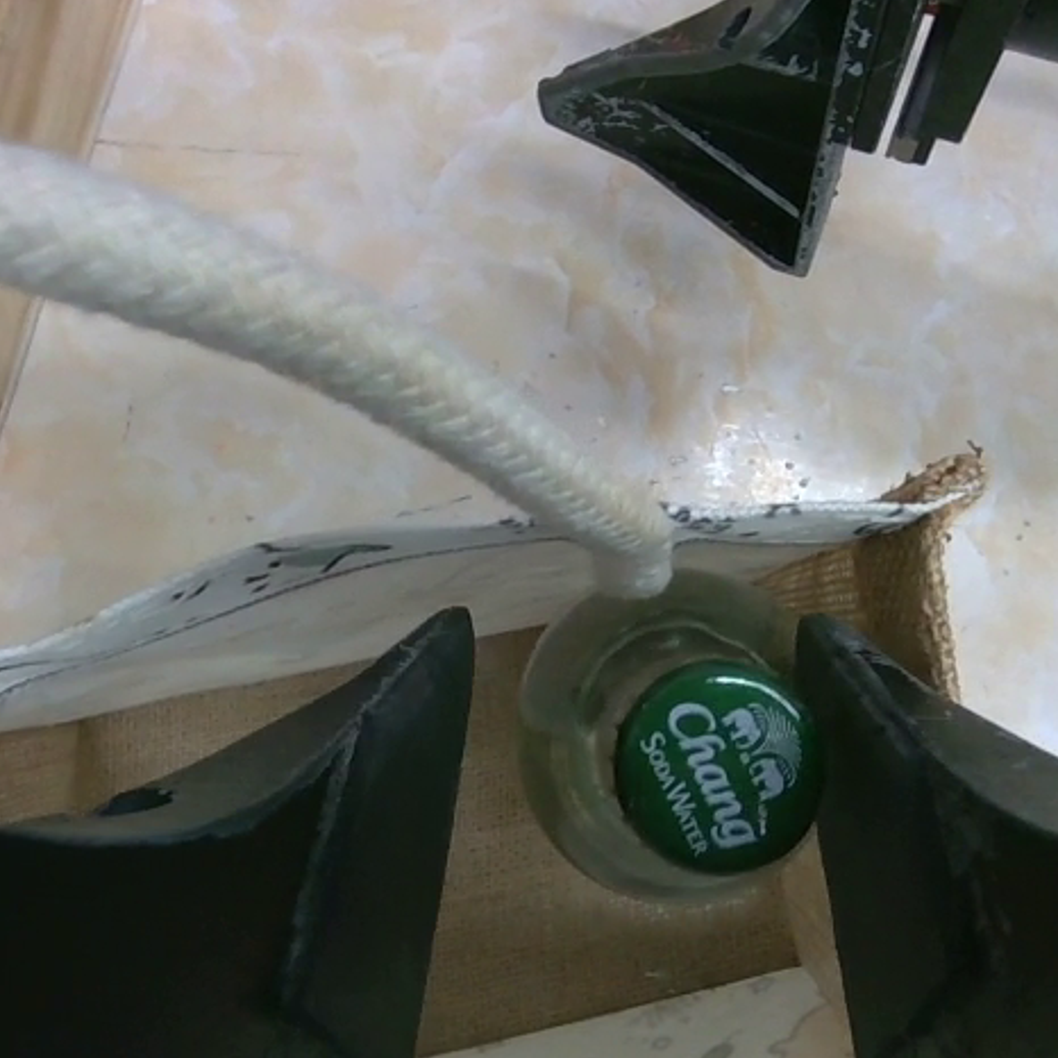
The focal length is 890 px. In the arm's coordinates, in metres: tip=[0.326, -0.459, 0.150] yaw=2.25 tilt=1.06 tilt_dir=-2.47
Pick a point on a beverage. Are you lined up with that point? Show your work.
Beverage: at (670, 748)
Spot straight below the gripper: (634, 637)
Error right in the picture ≈ 0.004 m
Error up in the picture ≈ -0.015 m
Picture right, in the arm's axes = (cos(yaw), sin(yaw)) = (cos(2.25), sin(2.25)) = (-0.628, 0.778)
Picture up, in the arm's axes = (-sin(yaw), cos(yaw)) = (-0.778, -0.628)
Move = error right × picture right + error up × picture up = 0.004 × (-0.628, 0.778) + (-0.015) × (-0.778, -0.628) = (0.009, 0.013) m
Target = tip + move = (0.326, -0.459) + (0.009, 0.013) = (0.335, -0.446) m
Length of the move = √(0.009² + 0.013²) = 0.016 m
Lined up (within 0.02 m)? 0.016 < 0.02, so yes
